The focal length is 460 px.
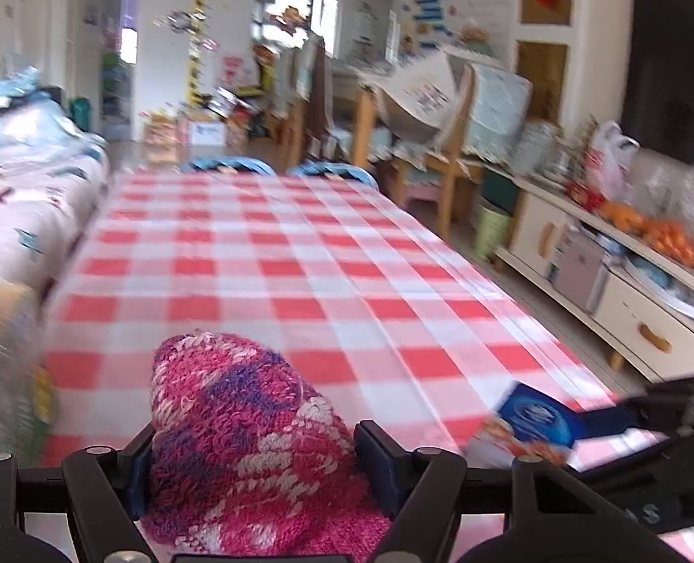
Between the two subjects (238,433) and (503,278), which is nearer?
(238,433)

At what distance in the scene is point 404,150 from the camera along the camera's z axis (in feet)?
7.411

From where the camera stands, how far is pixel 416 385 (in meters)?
0.399

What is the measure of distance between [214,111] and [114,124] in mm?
1435

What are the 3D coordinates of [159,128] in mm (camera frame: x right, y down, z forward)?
(-1621, -1411, 3748)

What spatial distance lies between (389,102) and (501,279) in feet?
3.152

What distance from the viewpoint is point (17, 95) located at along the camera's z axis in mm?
1429

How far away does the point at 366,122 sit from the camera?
217.4 cm

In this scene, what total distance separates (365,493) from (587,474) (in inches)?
3.65

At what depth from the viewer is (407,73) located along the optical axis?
1902 millimetres

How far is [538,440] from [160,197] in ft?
2.488

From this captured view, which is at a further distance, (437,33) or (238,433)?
(437,33)

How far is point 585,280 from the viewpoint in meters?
1.458

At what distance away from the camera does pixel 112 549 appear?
5.4cm

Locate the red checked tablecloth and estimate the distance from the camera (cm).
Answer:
(291, 245), 65.8 cm

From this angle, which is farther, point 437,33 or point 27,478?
point 437,33

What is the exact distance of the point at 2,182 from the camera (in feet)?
3.505

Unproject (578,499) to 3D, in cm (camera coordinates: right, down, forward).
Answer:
(4.7, 4.0, 7.4)

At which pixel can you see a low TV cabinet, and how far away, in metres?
[652, 295], 1.205 metres
